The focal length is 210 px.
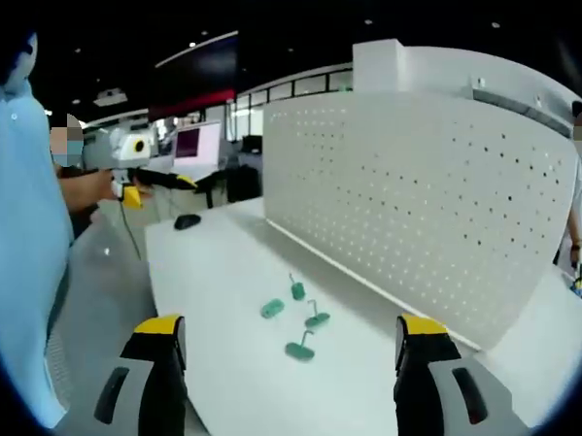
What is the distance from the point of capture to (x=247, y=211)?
0.757 meters

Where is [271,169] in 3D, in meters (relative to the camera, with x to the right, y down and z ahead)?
(-0.056, -0.139, 0.579)

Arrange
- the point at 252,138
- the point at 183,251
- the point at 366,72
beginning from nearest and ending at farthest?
the point at 183,251, the point at 366,72, the point at 252,138

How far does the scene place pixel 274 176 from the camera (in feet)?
1.885

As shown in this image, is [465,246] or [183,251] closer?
[465,246]

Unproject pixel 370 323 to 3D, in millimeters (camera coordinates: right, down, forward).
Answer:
(137, 181, 302)

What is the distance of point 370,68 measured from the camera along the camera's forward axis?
2098 mm

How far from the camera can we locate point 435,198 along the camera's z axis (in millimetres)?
251

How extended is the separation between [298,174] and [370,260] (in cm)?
25.9

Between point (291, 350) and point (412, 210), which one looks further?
point (412, 210)

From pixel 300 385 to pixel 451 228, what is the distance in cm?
30.7

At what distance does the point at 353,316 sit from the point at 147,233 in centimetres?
65.2

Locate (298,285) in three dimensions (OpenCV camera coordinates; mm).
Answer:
(15, 129, 381)

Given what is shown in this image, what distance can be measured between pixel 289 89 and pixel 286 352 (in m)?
5.164

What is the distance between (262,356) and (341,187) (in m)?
0.331

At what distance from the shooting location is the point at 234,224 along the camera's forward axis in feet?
2.126

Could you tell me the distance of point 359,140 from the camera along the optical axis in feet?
1.095

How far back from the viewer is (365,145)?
0.328 meters

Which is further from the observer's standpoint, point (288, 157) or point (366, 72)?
point (366, 72)

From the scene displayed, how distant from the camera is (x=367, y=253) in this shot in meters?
0.380

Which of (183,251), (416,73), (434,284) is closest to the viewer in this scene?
(434,284)

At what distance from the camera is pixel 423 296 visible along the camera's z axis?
0.957ft

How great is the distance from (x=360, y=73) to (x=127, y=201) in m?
3.093
